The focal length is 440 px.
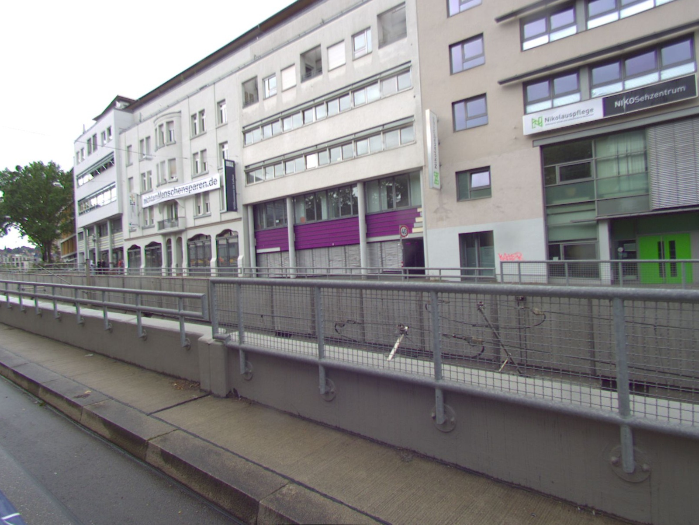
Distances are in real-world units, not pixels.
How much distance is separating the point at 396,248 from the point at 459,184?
5.45 m

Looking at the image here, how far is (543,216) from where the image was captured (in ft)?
69.6

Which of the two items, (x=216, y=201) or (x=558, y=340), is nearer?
(x=558, y=340)

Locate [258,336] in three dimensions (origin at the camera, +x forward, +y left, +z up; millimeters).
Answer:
(16125, 3391, -2687)

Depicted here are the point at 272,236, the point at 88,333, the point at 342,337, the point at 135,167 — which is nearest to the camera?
the point at 88,333

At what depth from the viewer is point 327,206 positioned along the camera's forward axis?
98.8 ft

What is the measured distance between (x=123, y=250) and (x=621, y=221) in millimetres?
45527

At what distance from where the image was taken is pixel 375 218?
27.6 m

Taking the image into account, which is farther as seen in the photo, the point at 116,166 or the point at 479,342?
the point at 116,166

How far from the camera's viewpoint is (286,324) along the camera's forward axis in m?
15.1

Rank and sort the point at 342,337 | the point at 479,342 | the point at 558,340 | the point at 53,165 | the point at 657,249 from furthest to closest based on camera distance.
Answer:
the point at 53,165, the point at 657,249, the point at 342,337, the point at 479,342, the point at 558,340

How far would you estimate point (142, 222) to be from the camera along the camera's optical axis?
44.0m

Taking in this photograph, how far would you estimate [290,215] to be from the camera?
31.5 m

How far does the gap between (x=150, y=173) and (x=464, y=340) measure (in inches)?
1611

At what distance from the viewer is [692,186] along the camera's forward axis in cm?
1827

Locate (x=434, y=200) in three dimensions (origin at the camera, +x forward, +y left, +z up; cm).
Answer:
(2428, -461, 332)

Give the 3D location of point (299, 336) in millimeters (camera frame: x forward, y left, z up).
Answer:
(14816, 1713, -2452)

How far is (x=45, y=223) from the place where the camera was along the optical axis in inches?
2569

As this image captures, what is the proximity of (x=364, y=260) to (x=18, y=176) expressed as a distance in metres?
68.3

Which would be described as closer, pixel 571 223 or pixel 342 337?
pixel 342 337

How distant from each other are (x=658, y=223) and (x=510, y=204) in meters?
6.06

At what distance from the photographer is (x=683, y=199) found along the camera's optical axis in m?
18.5

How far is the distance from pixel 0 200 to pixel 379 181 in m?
76.1
